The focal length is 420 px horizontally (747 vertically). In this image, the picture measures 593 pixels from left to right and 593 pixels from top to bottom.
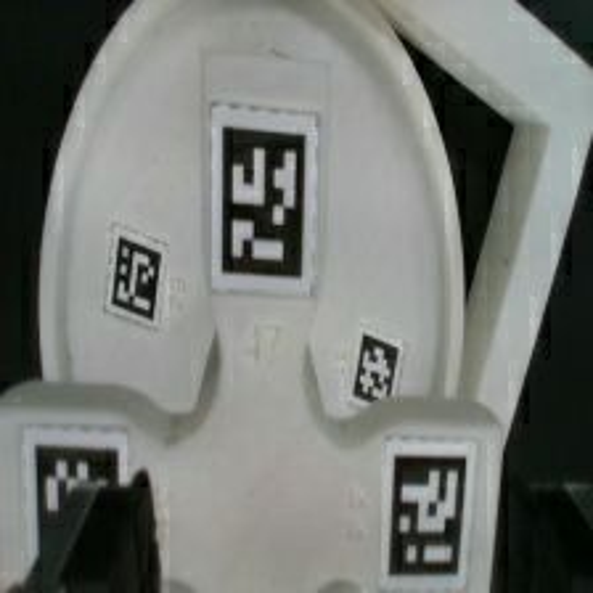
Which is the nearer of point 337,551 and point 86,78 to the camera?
point 337,551

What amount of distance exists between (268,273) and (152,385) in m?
0.13

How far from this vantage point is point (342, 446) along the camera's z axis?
0.11m

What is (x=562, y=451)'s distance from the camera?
0.24 metres

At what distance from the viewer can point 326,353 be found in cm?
22.1

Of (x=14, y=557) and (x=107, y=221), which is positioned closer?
(x=14, y=557)

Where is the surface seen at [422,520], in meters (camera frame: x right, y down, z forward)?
(0.033, 0.035, 0.115)

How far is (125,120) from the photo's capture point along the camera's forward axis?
7.73 inches

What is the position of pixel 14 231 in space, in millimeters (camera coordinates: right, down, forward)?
(-139, -16, 204)

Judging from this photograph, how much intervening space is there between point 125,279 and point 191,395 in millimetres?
46

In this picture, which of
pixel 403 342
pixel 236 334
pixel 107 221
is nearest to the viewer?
pixel 236 334

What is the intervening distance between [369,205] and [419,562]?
0.12 metres

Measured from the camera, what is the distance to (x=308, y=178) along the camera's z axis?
0.10 meters

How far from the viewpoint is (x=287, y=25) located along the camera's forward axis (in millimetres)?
197

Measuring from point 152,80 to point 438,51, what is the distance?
133 mm

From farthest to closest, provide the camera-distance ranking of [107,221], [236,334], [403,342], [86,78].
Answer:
[403,342] > [107,221] > [86,78] > [236,334]

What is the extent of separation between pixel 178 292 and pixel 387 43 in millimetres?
121

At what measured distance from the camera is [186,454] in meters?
0.11

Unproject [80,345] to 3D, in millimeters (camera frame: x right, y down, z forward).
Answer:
(-108, 15, 206)

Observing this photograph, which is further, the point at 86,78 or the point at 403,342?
the point at 403,342

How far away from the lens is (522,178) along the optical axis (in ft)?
0.66

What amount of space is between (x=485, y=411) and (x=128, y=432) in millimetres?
96

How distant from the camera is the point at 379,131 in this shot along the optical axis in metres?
0.21
